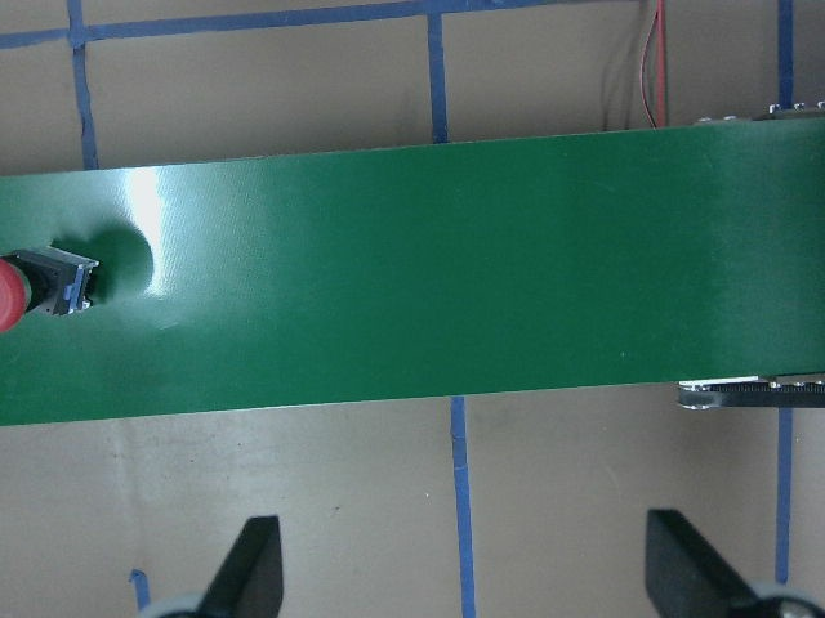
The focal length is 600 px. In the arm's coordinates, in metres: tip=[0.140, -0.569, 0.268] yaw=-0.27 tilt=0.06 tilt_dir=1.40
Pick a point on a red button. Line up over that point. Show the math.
Red button: pixel (13, 286)
Where the gripper would land: (438, 386)
Offset right in the image ≈ -0.216 m
Offset up in the image ≈ 0.067 m
Image right, in the arm's axes = (cos(yaw), sin(yaw)) = (cos(-0.27), sin(-0.27)) = (0.964, -0.267)
Image up, in the arm's axes = (-sin(yaw), cos(yaw)) = (0.267, 0.964)
Move = offset right · image right + offset up · image up = -0.216 · (0.964, -0.267) + 0.067 · (0.267, 0.964) = (-0.190, 0.122) m
Target = tip + move = (0.140, -0.569) + (-0.190, 0.122) = (-0.050, -0.447) m
Distance to move = √((-0.190)² + 0.122²) = 0.226 m
Lined up before moving (within 0.02 m)? 0.226 ≥ 0.02, so no
